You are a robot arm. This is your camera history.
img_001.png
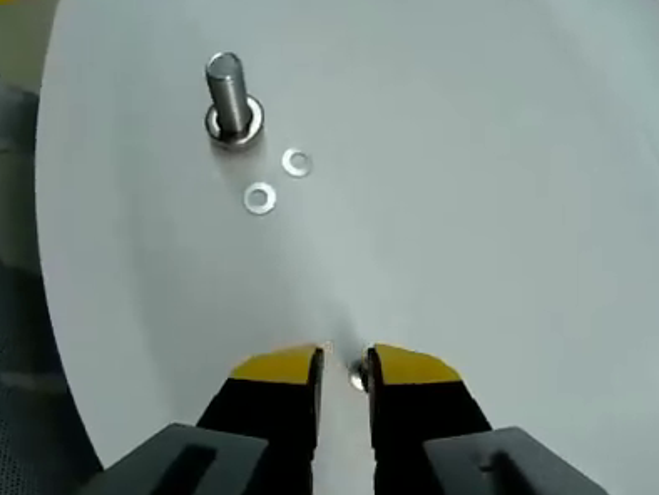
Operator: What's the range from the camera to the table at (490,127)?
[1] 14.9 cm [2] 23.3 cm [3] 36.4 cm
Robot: 2
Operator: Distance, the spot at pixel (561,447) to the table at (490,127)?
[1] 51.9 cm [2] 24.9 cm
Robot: 2
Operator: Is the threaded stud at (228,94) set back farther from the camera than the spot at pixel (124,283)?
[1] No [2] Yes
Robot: 1
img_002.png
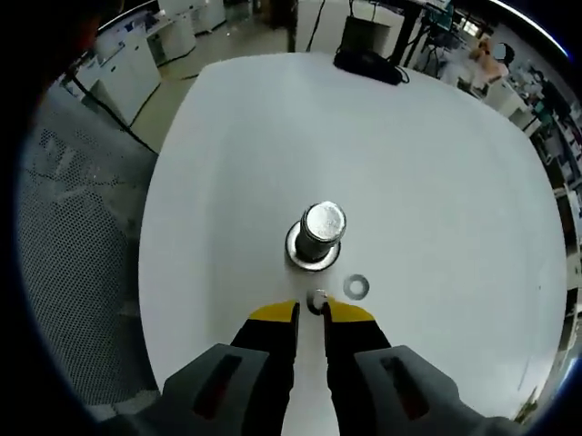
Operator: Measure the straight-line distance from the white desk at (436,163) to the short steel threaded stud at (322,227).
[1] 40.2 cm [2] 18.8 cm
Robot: 2
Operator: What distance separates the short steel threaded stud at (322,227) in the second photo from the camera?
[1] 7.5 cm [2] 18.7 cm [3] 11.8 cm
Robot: 1
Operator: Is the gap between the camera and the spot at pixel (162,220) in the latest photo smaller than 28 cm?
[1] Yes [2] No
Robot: 1
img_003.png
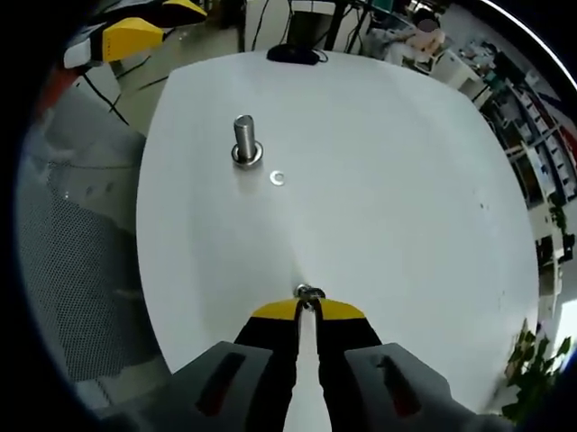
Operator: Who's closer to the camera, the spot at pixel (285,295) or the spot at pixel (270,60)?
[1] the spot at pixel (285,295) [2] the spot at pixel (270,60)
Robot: 1
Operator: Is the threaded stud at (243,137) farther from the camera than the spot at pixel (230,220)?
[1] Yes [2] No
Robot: 2
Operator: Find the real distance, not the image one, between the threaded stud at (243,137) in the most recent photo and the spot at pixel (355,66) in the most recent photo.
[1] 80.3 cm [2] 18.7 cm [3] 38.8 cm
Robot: 3
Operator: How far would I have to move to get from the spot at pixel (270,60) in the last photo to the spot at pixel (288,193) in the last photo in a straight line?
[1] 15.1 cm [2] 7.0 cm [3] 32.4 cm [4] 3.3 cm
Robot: 3
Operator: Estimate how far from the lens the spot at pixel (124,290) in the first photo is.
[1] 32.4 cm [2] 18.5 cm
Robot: 2
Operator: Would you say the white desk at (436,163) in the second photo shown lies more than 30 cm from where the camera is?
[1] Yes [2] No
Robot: 2
